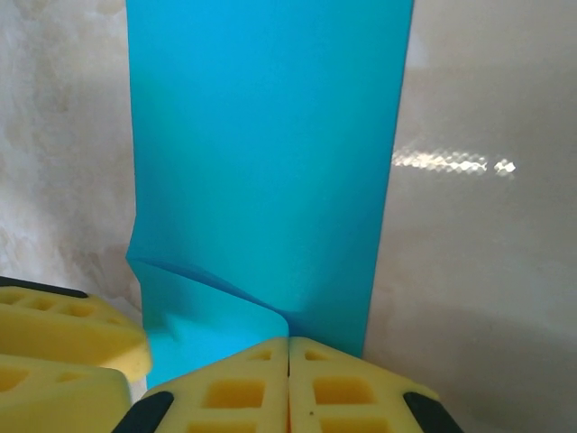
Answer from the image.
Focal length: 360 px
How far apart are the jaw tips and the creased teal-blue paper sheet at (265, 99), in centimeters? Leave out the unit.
6.6
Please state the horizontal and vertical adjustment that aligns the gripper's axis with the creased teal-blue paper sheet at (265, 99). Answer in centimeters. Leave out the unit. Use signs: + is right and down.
-0.6, -6.1
